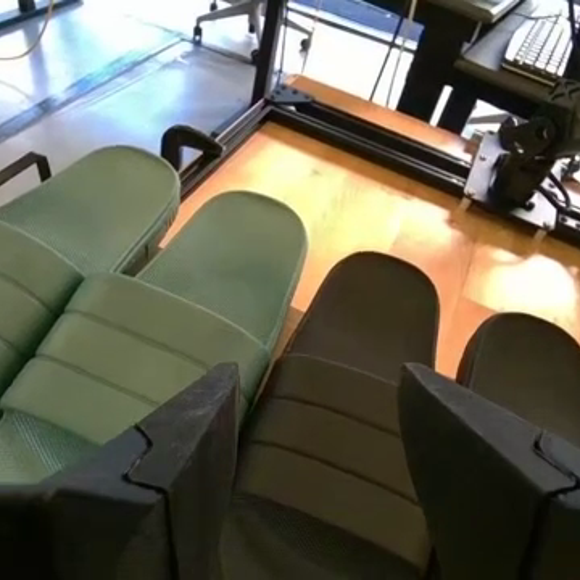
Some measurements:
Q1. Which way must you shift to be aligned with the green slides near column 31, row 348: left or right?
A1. I'm going with left.

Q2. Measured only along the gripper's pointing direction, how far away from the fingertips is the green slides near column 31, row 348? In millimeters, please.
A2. 94 millimeters from the fingertips.

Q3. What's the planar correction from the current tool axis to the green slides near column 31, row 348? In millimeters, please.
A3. Shift 110 millimeters left and 37 millimeters down.

